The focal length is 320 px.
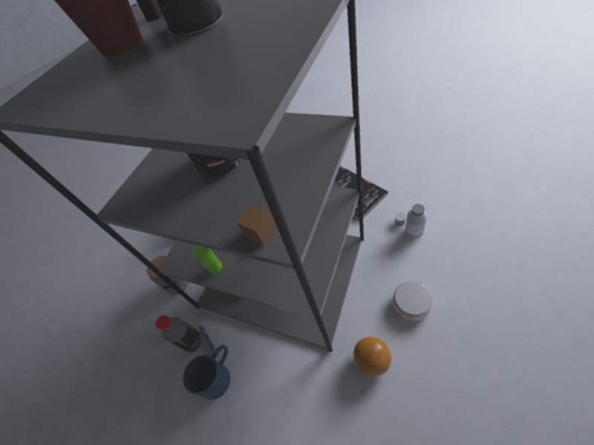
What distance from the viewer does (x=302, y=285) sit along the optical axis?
17.46 inches

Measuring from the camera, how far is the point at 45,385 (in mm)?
805

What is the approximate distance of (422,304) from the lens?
2.339 ft

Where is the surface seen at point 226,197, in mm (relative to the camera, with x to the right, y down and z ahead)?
(-111, -39, 504)

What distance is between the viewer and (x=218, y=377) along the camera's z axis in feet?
2.20

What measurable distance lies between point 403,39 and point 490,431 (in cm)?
150.2

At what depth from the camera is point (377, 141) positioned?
1.10 metres

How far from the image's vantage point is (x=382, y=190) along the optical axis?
3.118ft

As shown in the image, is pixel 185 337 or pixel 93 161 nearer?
pixel 185 337

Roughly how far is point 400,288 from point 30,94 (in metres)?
0.74

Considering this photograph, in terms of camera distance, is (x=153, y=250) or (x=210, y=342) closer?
(x=210, y=342)

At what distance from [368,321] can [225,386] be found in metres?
0.35

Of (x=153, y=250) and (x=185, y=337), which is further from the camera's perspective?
(x=153, y=250)

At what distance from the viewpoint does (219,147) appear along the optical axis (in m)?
0.27

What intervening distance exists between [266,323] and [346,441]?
29.2 cm

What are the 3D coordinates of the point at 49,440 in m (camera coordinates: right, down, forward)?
(-0.562, 0.496, 0.725)

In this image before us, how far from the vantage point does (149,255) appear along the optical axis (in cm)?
99.0

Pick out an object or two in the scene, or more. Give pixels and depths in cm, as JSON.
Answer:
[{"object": "mug", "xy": [205, 374], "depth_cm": 74.2}, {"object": "cylinder", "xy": [208, 259], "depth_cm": 61.7}, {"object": "can", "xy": [412, 301], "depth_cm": 72.1}, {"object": "bottle", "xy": [416, 222], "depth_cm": 79.7}]
